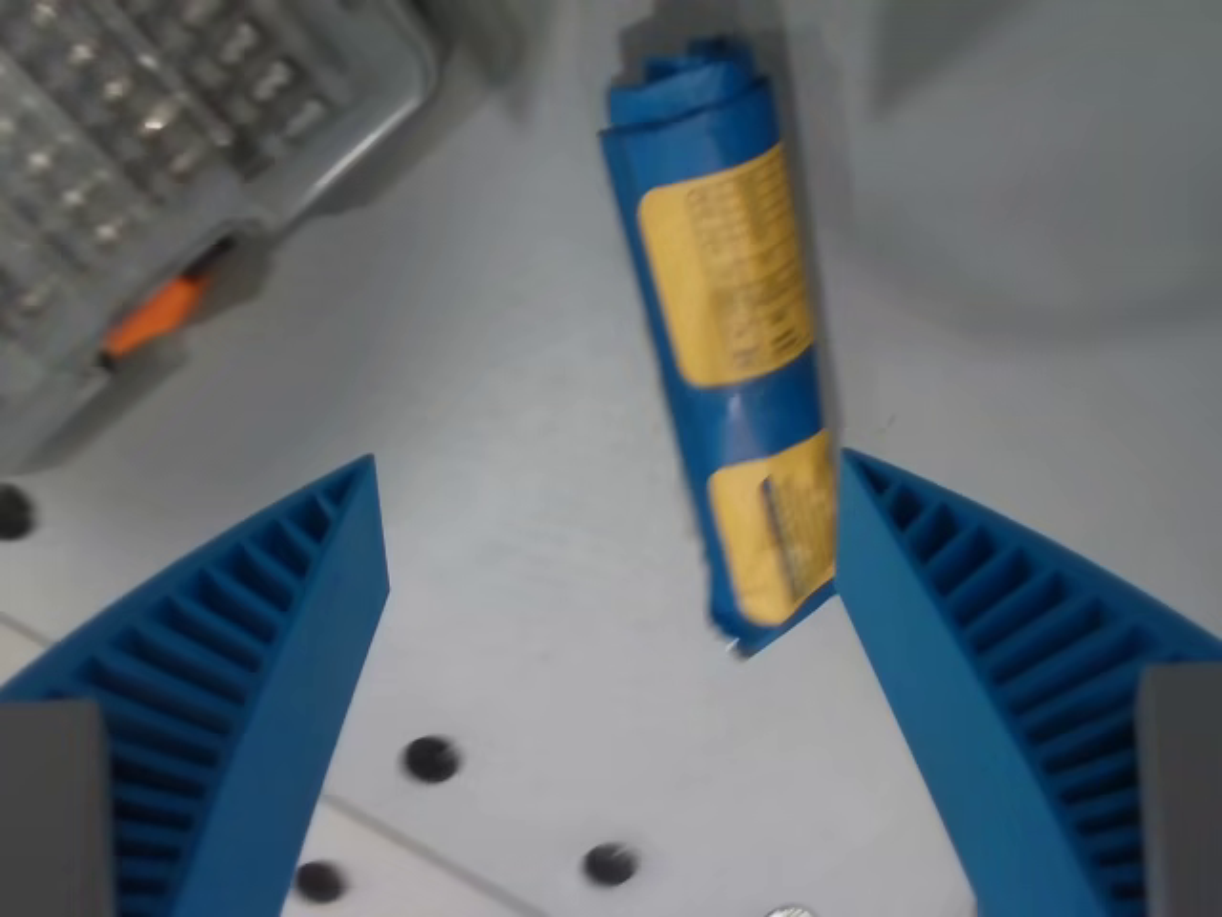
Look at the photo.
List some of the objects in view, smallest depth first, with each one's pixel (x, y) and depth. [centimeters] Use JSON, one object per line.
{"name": "blue rolled plastic package", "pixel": [695, 159], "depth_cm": 25.2}
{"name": "clear plastic case", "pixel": [138, 136], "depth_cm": 25.8}

